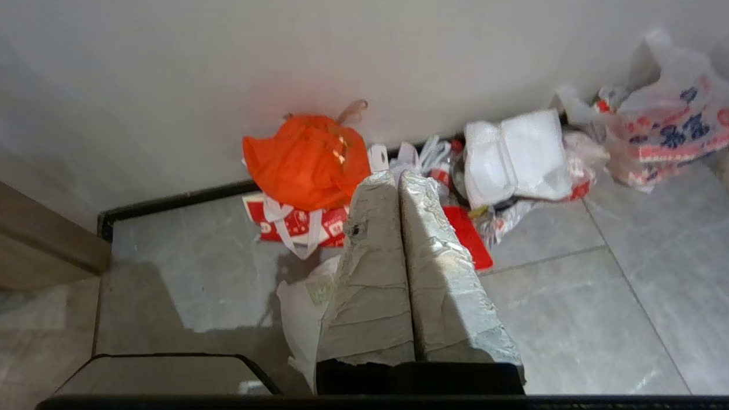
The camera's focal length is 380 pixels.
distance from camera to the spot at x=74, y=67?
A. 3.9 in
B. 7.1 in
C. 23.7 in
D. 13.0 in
C. 23.7 in
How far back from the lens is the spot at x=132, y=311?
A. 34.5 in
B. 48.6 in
A. 34.5 in
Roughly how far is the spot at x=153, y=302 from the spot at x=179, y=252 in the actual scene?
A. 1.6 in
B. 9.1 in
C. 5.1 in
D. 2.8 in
C. 5.1 in
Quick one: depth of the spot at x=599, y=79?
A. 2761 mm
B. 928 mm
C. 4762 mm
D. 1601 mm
B. 928 mm
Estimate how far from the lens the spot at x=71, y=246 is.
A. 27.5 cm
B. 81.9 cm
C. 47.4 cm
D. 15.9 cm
B. 81.9 cm
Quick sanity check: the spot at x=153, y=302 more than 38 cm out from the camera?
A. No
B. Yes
B. Yes
